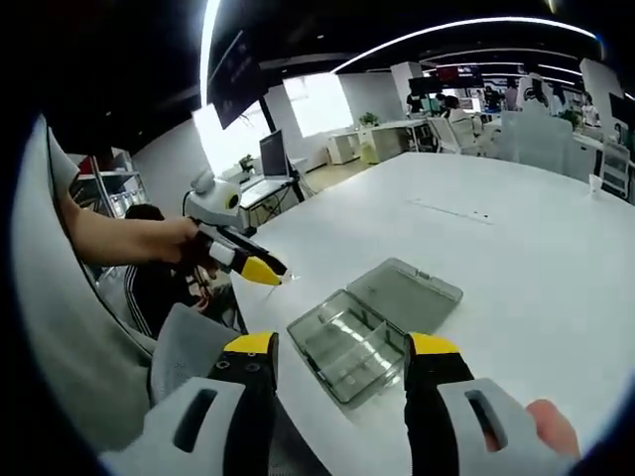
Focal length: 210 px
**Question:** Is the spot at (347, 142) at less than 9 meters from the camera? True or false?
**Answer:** true

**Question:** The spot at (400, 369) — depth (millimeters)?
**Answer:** 230

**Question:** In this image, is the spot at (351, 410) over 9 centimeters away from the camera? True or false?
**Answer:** true

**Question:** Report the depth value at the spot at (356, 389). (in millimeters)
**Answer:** 232

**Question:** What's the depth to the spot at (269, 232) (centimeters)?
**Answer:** 77.2

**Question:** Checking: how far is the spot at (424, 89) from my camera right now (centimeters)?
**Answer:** 296.1

